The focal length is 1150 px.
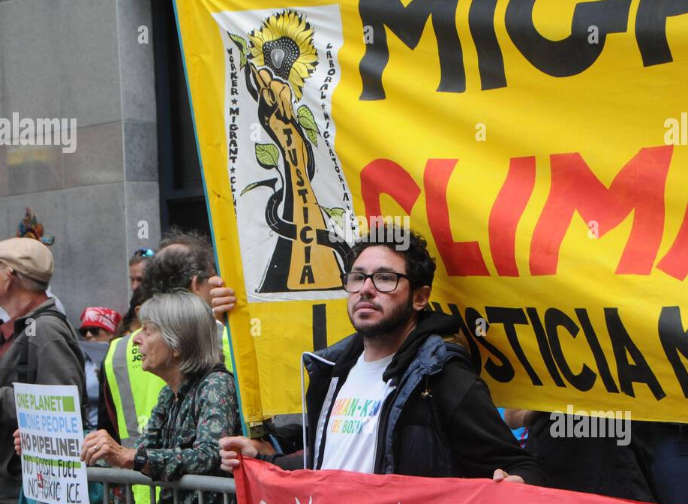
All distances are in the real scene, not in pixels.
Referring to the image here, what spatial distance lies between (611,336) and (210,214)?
5.89ft

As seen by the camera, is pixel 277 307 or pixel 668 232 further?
pixel 277 307

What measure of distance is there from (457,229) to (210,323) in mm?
1299

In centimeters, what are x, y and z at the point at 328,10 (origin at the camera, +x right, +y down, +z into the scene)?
(-6, -95, 455)

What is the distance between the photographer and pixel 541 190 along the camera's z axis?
13.3 ft

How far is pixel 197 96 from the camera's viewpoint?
4824 millimetres

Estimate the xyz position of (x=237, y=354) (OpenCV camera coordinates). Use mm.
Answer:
(-437, 420, 4709)

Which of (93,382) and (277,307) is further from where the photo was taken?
(93,382)

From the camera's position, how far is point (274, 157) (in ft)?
15.4

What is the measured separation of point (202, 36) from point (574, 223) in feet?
5.97

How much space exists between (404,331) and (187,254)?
5.62ft

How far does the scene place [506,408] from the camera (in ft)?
14.6

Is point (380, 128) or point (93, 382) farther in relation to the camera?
point (93, 382)

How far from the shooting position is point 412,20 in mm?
4377

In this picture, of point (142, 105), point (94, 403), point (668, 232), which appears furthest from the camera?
point (142, 105)

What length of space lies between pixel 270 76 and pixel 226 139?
331 mm

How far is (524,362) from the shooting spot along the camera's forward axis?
4.12m

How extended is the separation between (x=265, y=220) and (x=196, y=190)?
4404 millimetres

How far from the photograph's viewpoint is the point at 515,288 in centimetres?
409

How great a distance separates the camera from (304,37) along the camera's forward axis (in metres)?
4.61

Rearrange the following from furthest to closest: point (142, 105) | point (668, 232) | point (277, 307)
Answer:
1. point (142, 105)
2. point (277, 307)
3. point (668, 232)

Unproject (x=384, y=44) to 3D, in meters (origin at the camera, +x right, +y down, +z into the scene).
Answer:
(0.16, -0.80, 4.45)

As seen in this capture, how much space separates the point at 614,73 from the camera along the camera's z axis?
389 cm
